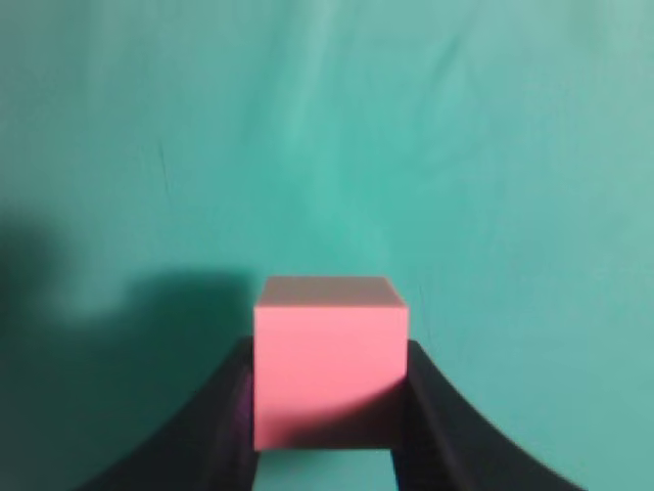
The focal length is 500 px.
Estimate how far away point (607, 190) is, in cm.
17.6
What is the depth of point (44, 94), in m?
0.22
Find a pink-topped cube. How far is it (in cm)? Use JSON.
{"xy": [330, 332], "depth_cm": 9.9}
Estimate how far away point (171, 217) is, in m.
0.22
